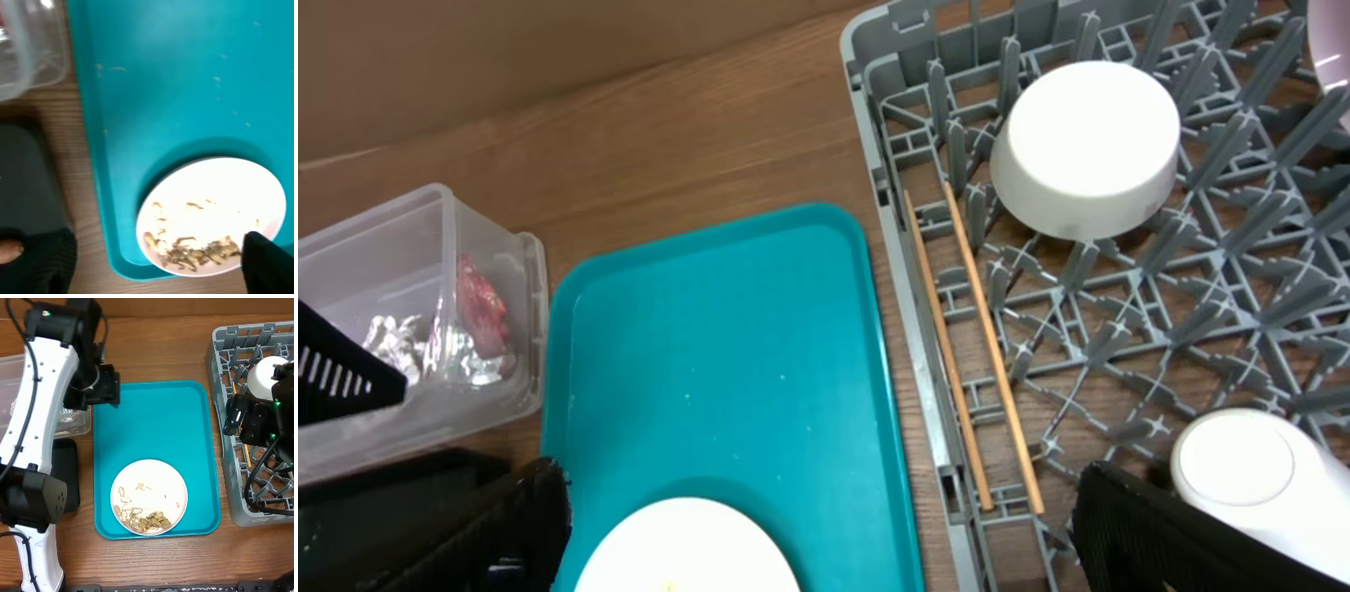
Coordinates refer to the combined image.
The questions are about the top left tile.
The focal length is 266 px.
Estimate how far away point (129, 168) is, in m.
0.30
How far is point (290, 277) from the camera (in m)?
0.06
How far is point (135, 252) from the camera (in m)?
0.36
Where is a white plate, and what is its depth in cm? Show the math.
Pixel: (212, 203)
Edges: (152, 262), (265, 169)
Size in the image = √((265 − 152)² + (262 − 169)²) = 146 px
Actual size ≈ 18.4 cm
Depth = focal length × actual size ÷ size in the image = 266 × 18.4 ÷ 146 = 33.5 cm
